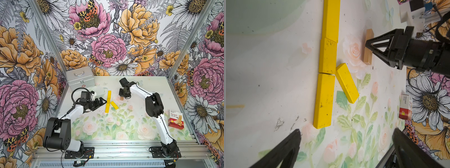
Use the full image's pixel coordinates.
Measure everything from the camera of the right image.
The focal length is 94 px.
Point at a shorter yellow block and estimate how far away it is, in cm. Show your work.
Position in the image: (346, 83)
Edge pixels: (338, 65), (355, 101)
Size in the image = √((355 − 338)² + (101 − 65)²) = 40 px
True size ≈ 9.0 cm
Depth = focal length × true size ÷ size in the image = 94 × 9.0 ÷ 40 = 21.1 cm
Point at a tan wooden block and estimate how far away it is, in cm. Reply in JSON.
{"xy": [368, 57], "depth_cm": 26.3}
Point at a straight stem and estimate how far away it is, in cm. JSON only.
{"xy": [327, 56], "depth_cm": 17.0}
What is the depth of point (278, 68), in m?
0.13
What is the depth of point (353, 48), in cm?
23.3
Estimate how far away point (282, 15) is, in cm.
12.9
